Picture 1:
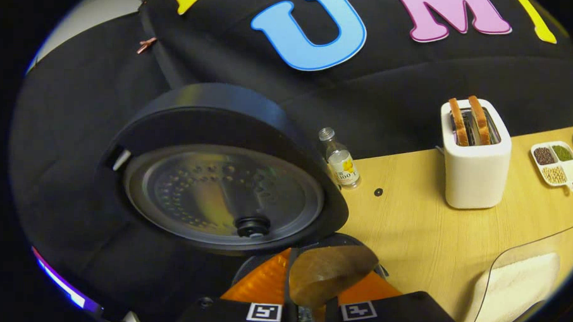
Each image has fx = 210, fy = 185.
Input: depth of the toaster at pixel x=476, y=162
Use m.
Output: 0.211
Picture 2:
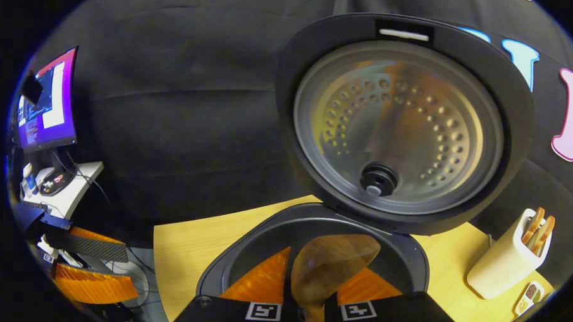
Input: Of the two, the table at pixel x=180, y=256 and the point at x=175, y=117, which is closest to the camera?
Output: table at pixel x=180, y=256
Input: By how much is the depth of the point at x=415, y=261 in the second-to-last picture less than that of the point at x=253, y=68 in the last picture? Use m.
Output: 0.559
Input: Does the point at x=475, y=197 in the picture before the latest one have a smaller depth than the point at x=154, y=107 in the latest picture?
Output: Yes
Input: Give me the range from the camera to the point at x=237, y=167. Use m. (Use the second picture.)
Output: 1.041
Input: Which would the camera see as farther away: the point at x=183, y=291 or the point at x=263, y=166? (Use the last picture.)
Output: point at x=263, y=166
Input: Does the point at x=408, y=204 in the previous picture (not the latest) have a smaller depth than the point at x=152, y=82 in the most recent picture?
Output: Yes
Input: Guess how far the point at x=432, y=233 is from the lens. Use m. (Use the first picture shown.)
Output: 0.294
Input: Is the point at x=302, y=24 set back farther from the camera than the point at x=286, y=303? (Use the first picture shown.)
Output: Yes
